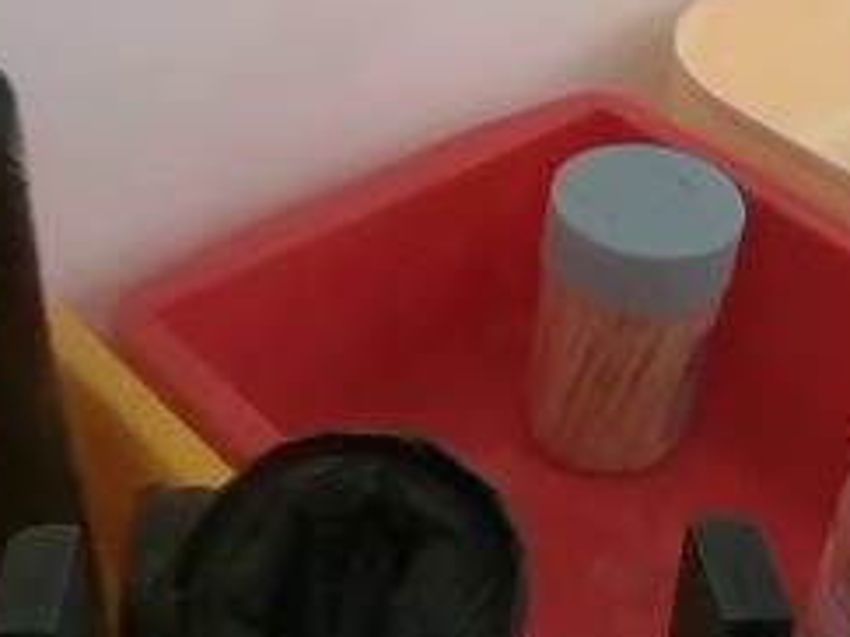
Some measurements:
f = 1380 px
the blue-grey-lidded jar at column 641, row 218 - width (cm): 4.3
